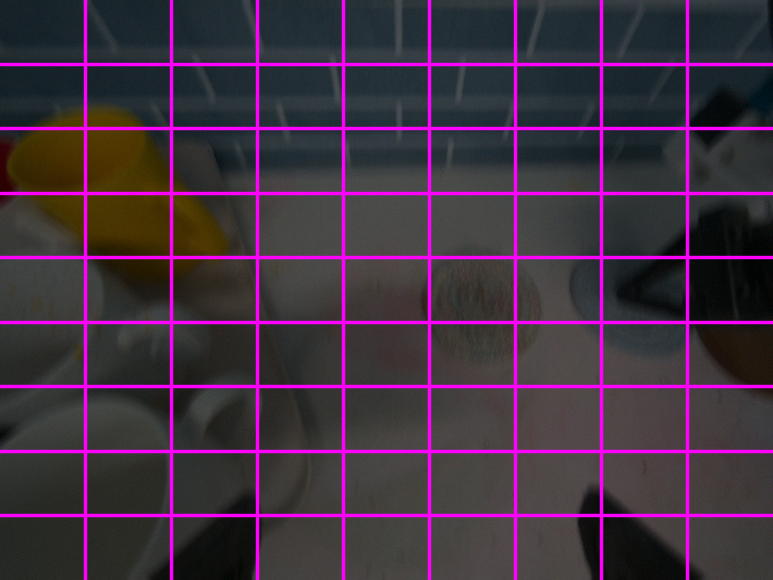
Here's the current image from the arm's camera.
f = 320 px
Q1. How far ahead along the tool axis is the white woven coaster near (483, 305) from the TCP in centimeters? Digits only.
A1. 19.8

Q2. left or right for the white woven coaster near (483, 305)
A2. right

